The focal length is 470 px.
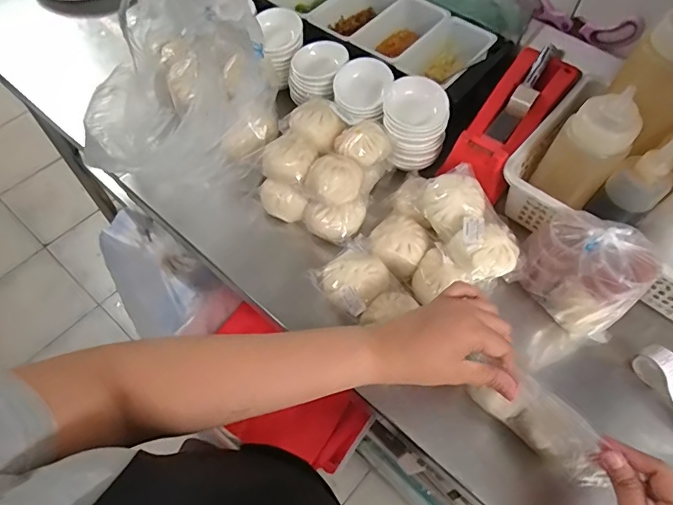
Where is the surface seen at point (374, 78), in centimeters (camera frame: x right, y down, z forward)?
(4.7, -21.4, 57.1)

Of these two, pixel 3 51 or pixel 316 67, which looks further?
pixel 3 51

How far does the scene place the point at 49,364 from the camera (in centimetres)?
31.0

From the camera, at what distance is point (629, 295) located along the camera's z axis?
40.7 cm

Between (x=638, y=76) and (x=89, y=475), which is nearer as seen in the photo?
(x=89, y=475)

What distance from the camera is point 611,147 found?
1.434 ft

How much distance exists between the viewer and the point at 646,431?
630 mm

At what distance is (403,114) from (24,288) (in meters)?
1.469

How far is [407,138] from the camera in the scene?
542mm

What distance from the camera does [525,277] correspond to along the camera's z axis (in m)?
0.494

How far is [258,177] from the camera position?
22.20 inches

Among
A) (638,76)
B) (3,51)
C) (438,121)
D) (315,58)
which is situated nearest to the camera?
(638,76)

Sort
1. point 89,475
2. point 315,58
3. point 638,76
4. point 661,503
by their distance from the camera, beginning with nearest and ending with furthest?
point 89,475
point 661,503
point 638,76
point 315,58

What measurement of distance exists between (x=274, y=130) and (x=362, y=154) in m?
0.110

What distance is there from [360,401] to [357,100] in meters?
0.428

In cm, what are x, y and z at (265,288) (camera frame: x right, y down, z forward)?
(-11.0, 5.6, 72.6)

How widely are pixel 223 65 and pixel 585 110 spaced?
336 mm

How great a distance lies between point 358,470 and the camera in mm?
1173

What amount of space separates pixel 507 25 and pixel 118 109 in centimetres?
48.8

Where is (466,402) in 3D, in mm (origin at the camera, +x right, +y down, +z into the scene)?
(134, 155, 480)

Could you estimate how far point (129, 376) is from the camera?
322mm

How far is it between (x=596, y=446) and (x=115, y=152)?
462 mm

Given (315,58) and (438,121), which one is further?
(315,58)
